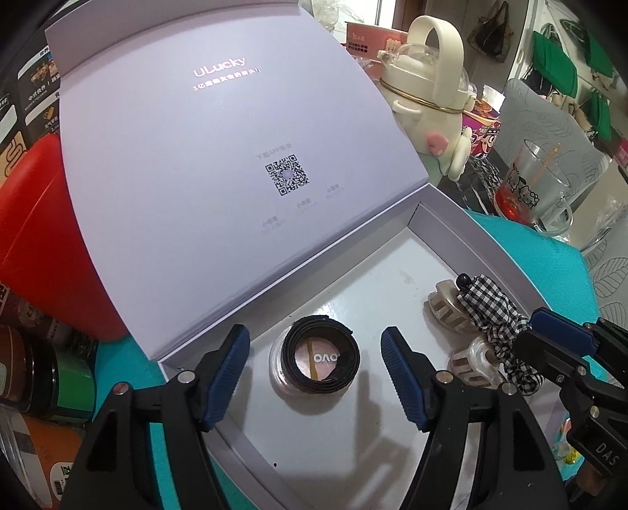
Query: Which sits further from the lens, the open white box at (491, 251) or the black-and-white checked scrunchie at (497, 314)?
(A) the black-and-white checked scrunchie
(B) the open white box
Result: (B)
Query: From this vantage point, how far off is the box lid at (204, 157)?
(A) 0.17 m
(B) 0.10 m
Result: (B)
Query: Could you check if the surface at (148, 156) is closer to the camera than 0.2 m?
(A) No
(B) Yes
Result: (B)
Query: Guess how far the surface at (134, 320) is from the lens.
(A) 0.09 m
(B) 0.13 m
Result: (A)
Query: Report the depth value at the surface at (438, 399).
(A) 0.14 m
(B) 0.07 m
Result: (B)
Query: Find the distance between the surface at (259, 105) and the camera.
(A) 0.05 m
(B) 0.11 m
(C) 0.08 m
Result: (B)
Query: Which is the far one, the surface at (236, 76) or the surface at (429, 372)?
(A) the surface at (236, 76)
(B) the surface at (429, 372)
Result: (A)
